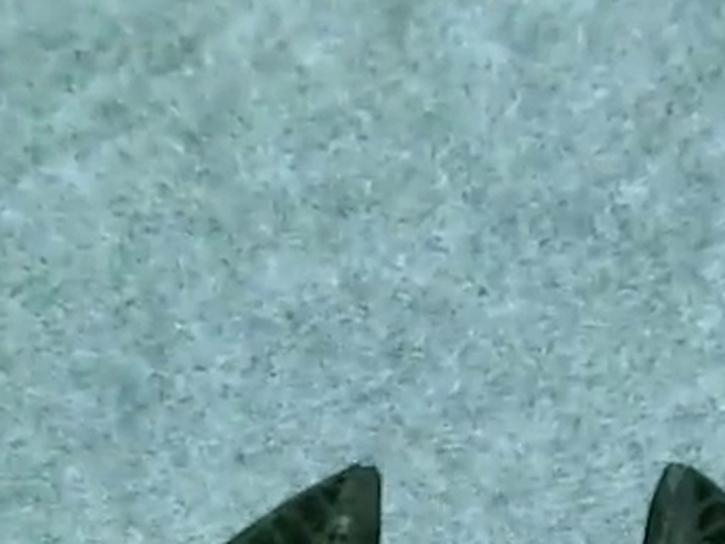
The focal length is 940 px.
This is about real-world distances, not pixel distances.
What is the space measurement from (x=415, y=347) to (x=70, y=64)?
0.071 meters

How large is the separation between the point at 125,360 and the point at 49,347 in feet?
0.043

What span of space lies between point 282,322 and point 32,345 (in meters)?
0.044

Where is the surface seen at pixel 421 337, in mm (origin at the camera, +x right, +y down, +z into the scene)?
(10, 11, 162)

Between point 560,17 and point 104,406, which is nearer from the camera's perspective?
point 560,17

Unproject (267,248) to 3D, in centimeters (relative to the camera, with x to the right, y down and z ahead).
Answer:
(-1.6, -0.4, 16.1)

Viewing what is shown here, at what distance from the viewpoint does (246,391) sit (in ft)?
0.550

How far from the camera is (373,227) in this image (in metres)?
0.158

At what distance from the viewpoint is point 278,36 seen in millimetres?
153

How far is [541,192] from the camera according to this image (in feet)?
0.504

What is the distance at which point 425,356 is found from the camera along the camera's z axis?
163 millimetres

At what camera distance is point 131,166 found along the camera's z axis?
16.1 centimetres

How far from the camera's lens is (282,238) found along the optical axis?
160 mm

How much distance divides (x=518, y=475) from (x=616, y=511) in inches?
0.78

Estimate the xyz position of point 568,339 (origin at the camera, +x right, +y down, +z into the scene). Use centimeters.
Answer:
(3.5, 1.1, 16.0)

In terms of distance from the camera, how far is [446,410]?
0.165m

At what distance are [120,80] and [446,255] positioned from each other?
59 mm

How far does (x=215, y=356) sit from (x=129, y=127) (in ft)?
0.133

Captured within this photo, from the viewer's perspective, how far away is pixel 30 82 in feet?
0.521
